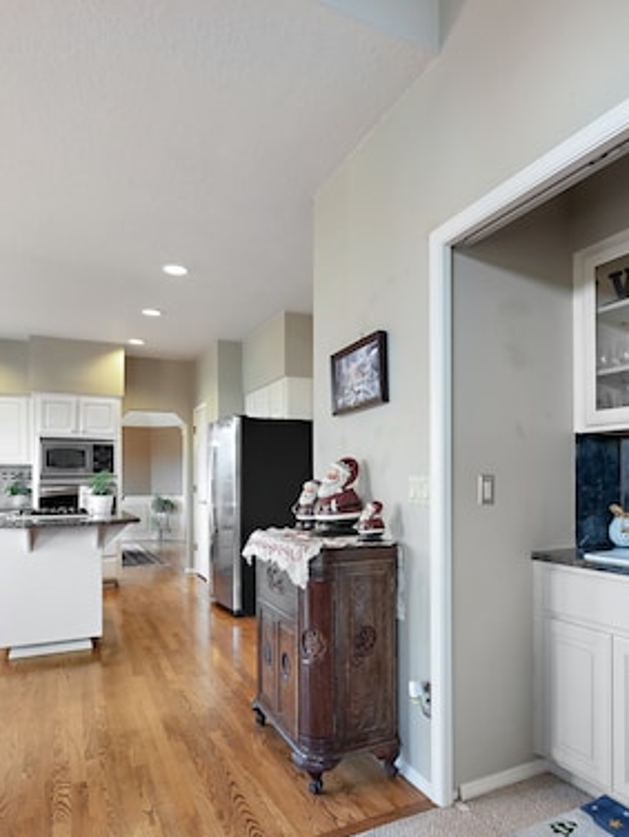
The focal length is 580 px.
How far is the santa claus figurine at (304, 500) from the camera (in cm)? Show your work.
Edges: (311, 479), (304, 527)
Real size ≈ 22.0 cm
Apparent size = √((311 - 304)² + (527 - 479)²) = 49 px
Depth = focal length × real size / apparent size = 580 × 22.0 / 49 = 260.4 cm
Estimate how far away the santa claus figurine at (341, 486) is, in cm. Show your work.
Edges: (342, 457), (342, 515)
Real size ≈ 25.4 cm
Apparent size = 515 - 457 = 58 px
Depth = focal length × real size / apparent size = 580 × 25.4 / 58 = 254.0 cm
